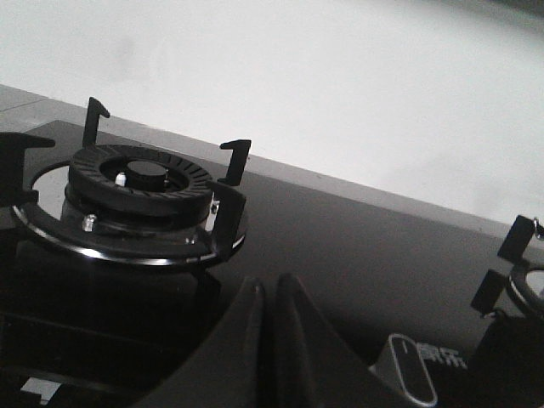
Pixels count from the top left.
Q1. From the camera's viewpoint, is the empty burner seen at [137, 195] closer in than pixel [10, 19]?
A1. yes

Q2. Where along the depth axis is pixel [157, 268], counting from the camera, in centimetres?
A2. 28.2

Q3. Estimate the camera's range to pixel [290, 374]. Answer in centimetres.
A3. 7.2

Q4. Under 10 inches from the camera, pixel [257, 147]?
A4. no

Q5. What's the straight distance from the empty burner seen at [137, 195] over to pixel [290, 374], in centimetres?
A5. 24.5

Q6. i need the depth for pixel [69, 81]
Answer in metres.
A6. 0.584

